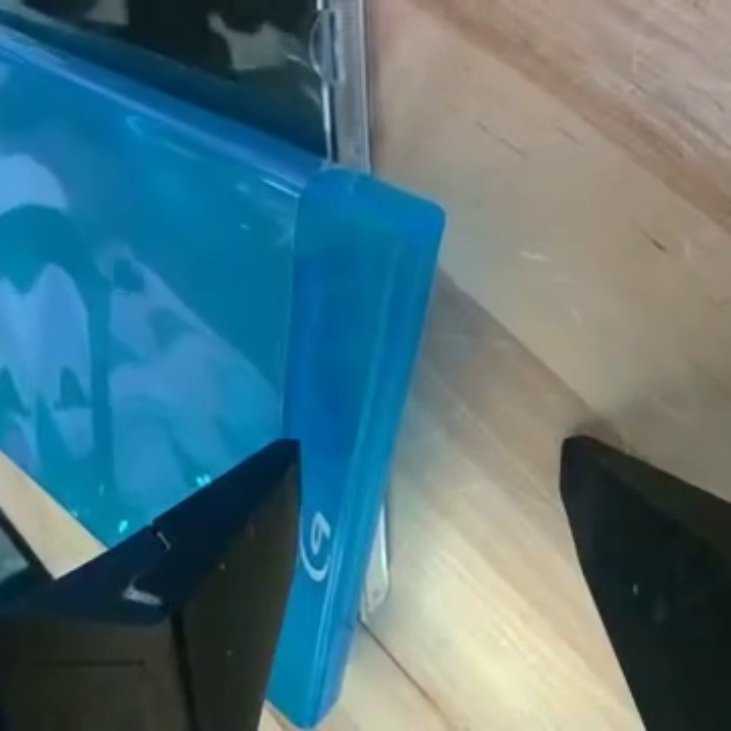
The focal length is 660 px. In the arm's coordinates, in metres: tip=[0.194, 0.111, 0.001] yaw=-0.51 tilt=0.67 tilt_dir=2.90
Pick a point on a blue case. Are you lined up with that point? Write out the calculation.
Blue case: pixel (175, 275)
Going straight down, the gripper lands at: (494, 436)
Offset right in the image ~ -0.070 m
Offset up in the image ~ 0.017 m
Image right, in the arm's axes = (cos(yaw), sin(yaw)) = (cos(-0.51), sin(-0.51)) = (0.873, -0.488)
Image up, in the arm's axes = (-sin(yaw), cos(yaw)) = (0.488, 0.873)
Move = offset right * image right + offset up * image up = -0.070 * (0.873, -0.488) + 0.017 * (0.488, 0.873) = (-0.053, 0.049) m
Goal = tip + move = (0.194, 0.111) + (-0.053, 0.049) = (0.141, 0.160) m
Distance to move = sqrt((-0.053)**2 + 0.049**2) = 0.072 m
Lined up (within 0.02 m)? 0.072 >= 0.02, so no
